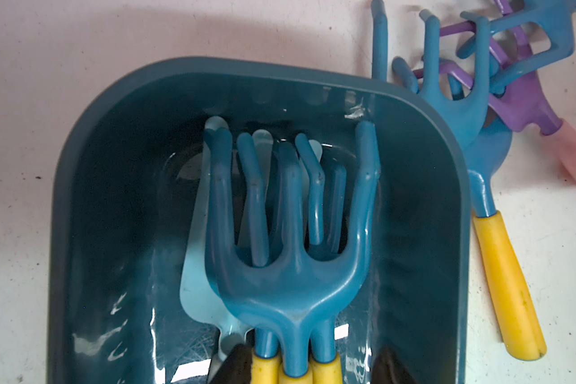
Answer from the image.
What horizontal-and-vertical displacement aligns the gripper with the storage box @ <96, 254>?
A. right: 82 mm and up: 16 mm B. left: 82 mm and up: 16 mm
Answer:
B.
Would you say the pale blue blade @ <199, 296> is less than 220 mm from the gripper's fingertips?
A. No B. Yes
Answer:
B.
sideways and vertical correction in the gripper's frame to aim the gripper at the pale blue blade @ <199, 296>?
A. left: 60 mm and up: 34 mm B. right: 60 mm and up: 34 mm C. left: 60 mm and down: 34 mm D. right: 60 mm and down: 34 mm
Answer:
C.
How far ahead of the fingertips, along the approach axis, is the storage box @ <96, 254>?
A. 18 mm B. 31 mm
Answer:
B.
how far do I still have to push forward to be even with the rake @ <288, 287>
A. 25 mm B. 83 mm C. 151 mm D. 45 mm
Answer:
D.
